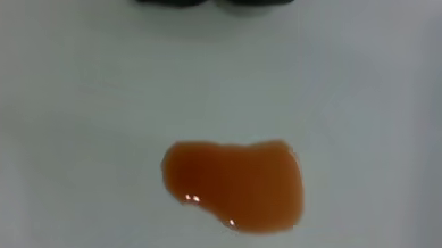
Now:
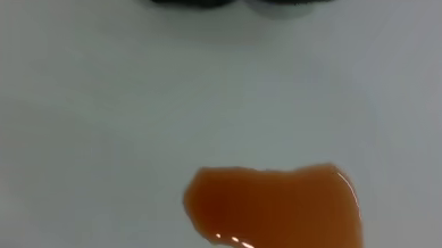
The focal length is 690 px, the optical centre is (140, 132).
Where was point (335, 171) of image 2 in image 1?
[284, 146]
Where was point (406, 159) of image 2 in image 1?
[343, 138]
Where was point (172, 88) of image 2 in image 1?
[152, 74]
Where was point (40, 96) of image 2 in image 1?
[42, 78]
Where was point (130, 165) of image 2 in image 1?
[116, 138]
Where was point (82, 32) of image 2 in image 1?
[78, 25]
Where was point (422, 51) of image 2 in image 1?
[361, 48]
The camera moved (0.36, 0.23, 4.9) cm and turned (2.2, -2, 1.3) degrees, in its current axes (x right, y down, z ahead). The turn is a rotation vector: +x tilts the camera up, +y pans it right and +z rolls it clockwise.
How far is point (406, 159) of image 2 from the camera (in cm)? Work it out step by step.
Match in image 1: (343, 138)
Lens distortion: small
Corrected for the turn = (343, 138) rotated by (-2.2, 2, -1.3) degrees = (370, 160)
Shift in x = 370 - 406 = -36 px
Pixels from centre = 370 - 140 = 230 px
Depth = (focal length · move right - pixels from centre · move ahead) / shift = (690 · 0.36 - 230 · 4.9) / (-36) = (248.4 - 1127) / (-36) = -878.6 / (-36) = 24.4 cm
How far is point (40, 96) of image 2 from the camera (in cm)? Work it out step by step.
Match in image 1: (42, 78)
Lens distortion: small
Corrected for the turn = (42, 78) rotated by (-2.2, 2, -1.3) degrees = (66, 107)
Shift in x = 66 - 40 = 26 px
Pixels from centre = 66 - 140 = -74 px
Depth = (focal length · move right - pixels from centre · move ahead) / shift = (690 · 0.36 - (-74) · 4.9) / 26 = (248.4 - (-362.6)) / 26 = 611 / 26 = 23.5 cm
